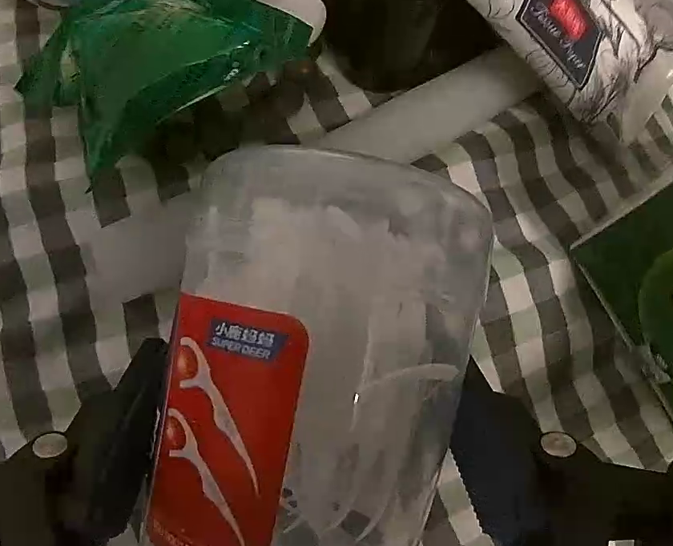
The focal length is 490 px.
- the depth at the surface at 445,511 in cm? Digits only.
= 12
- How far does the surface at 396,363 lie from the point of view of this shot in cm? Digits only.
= 8
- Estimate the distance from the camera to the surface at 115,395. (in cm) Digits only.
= 9
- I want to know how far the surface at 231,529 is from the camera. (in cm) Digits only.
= 7
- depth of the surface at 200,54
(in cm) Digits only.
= 11
